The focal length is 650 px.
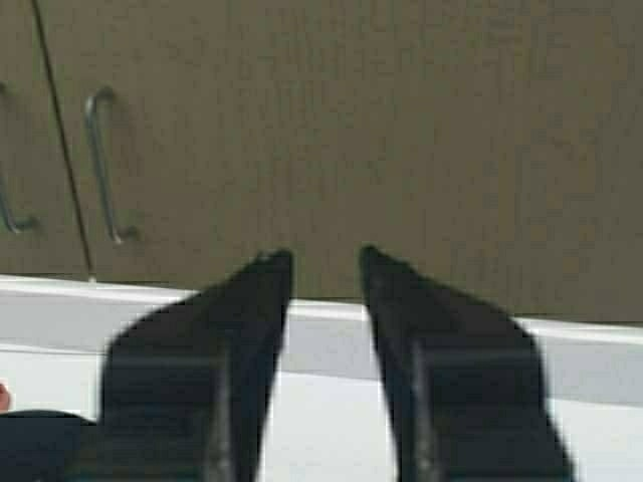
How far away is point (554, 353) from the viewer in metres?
0.71

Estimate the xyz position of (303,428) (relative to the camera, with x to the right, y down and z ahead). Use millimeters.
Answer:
(-52, 232, 735)

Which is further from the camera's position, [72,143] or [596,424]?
[596,424]

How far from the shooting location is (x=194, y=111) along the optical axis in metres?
0.36

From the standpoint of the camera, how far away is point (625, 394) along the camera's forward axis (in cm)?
71.1

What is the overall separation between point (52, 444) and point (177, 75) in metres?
0.36

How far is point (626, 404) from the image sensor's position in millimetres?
716

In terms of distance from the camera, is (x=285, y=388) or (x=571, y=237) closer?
(x=571, y=237)

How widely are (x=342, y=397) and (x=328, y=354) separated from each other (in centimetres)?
5.8

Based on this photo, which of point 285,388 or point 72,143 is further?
point 285,388

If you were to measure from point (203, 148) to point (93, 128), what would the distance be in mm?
64

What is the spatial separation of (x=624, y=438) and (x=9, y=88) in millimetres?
698

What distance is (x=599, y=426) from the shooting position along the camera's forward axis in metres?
0.73

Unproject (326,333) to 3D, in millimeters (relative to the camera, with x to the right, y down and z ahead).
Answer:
(-28, 127, 761)

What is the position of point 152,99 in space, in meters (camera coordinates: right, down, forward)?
(-0.113, -0.072, 0.366)

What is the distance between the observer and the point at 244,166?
1.220 ft

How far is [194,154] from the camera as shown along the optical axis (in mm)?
371

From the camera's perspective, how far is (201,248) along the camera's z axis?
0.39m

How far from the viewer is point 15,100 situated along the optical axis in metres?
0.38

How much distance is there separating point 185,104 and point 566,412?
1.889 ft

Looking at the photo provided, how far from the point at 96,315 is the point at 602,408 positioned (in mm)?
623
